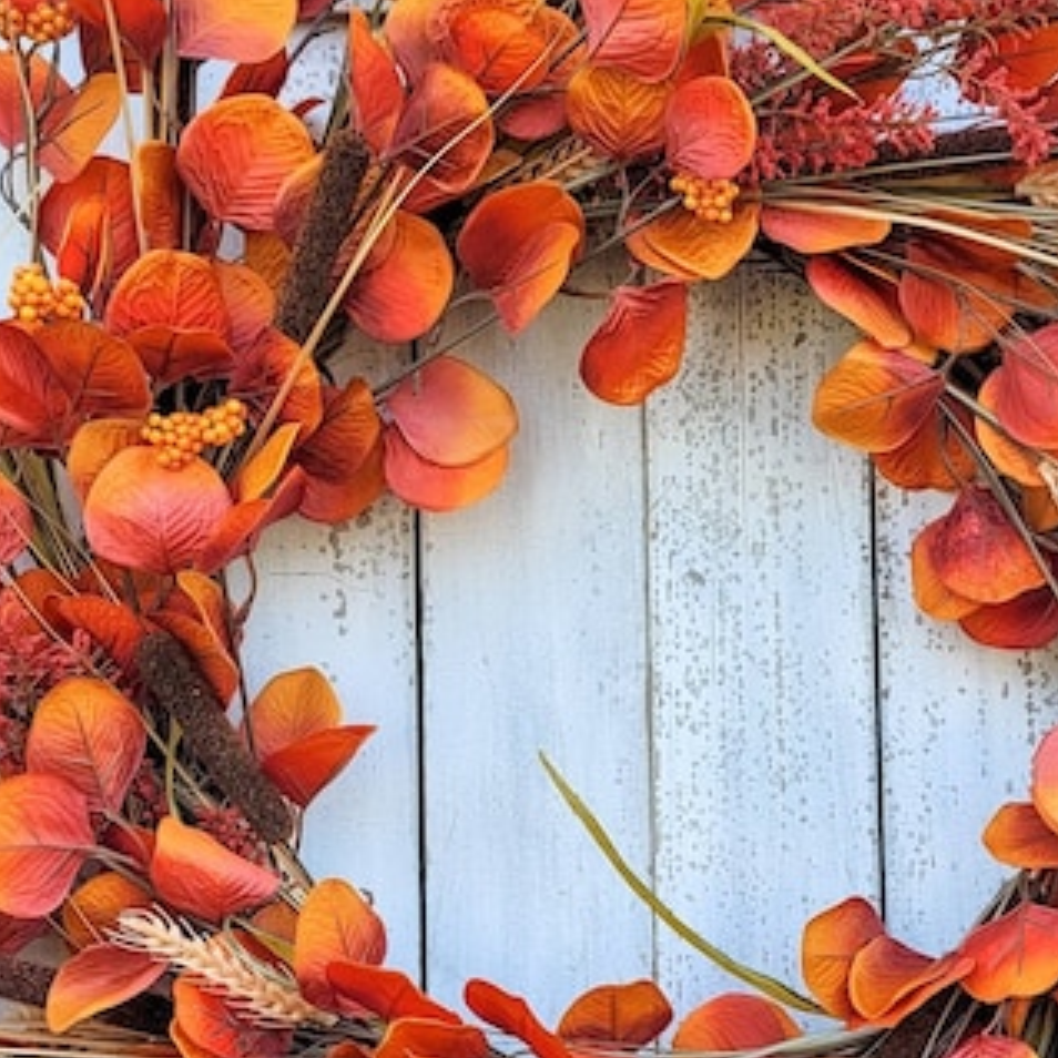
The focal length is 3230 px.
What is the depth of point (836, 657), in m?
1.150
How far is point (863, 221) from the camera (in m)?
1.079
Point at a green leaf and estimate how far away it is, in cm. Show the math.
Pixel: (667, 913)
Opposite edges: (537, 756), (823, 1013)
Apparent span = sqrt((823 - 537)**2 + (1013 - 756)**2) = 385 px
Physical span ~ 12.8 cm
Distance from the camera = focal length * physical span / apparent span = 3230 * 12.8 / 385 = 107.4 cm
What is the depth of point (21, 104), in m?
1.094
